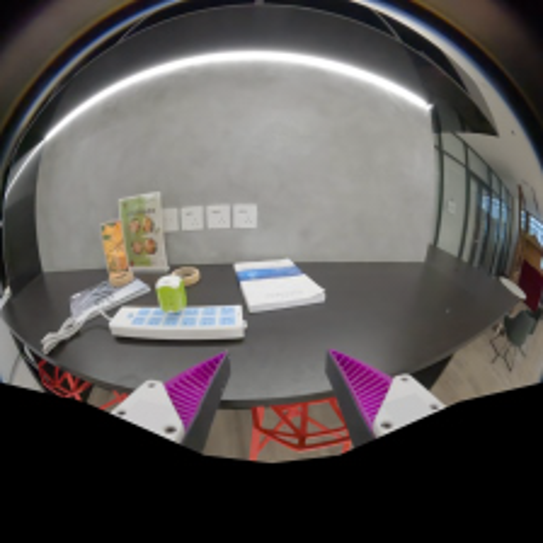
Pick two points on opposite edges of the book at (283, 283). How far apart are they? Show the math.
Real span ~ 21.9 cm
Edges: (240, 287), (312, 282)
Apparent span = sqrt((312 - 240)**2 + (287 - 282)**2) = 72 px
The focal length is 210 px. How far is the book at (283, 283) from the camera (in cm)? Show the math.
Distance from the camera = focal length * real span / apparent span = 210 * 21.9 / 72 = 63.9 cm
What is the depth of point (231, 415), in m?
1.111
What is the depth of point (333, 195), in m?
0.782
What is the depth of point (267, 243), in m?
0.824
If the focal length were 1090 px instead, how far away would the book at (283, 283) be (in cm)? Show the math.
Distance from the camera = focal length * real span / apparent span = 1090 * 21.9 / 72 = 331.5 cm
